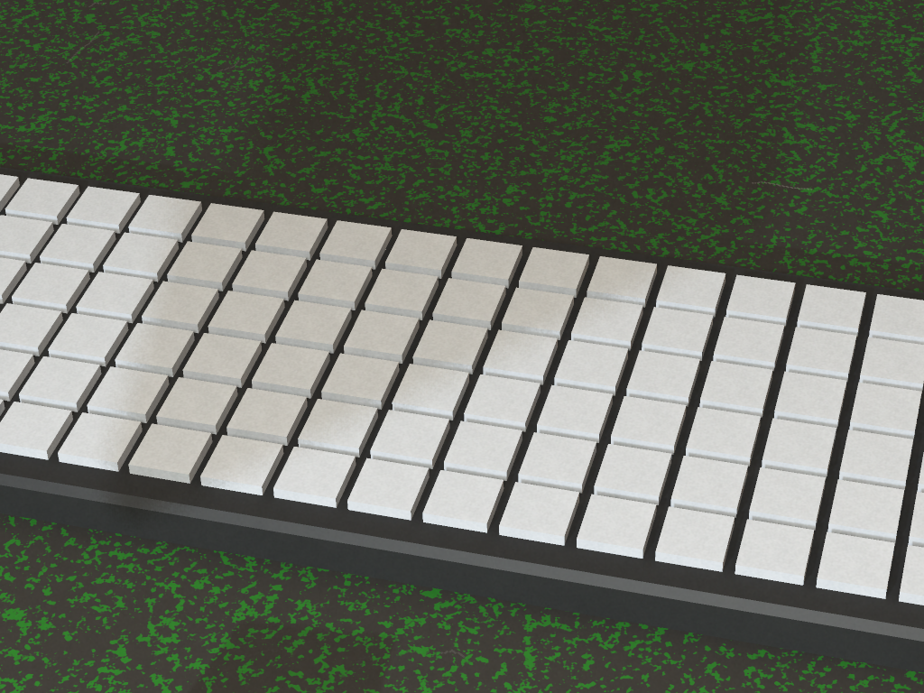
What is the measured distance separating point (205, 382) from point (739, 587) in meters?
0.15

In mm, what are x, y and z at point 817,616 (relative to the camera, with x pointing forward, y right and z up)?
(520, 82, -62)

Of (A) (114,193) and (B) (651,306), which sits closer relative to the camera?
(B) (651,306)

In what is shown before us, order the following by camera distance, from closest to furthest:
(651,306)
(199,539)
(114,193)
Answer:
(199,539), (651,306), (114,193)

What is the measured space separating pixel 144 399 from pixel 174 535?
0.04m

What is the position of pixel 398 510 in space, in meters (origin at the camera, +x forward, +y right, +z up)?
(0.547, -0.015, -0.040)

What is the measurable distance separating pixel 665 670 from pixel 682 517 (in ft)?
0.12

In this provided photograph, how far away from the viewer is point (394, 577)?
548 mm

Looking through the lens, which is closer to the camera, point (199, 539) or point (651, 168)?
point (199, 539)

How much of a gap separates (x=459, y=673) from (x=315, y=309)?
12.5 cm

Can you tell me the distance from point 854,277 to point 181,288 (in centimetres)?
18.9

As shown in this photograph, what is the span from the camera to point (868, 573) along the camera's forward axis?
0.53 meters

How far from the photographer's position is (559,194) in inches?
26.68

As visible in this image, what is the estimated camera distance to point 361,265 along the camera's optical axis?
624 millimetres

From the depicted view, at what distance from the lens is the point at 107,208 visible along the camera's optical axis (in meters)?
0.65

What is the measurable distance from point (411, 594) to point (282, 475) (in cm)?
4.3

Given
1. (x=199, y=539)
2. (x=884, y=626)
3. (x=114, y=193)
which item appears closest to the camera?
(x=884, y=626)

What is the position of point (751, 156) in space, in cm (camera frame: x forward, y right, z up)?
(69.0, 8.8, 5.8)

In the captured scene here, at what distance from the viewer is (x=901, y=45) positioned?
738 mm

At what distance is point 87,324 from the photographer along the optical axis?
607 millimetres

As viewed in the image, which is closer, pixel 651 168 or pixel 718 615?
pixel 718 615

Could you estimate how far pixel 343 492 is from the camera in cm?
55.7

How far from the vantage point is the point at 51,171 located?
0.69 metres
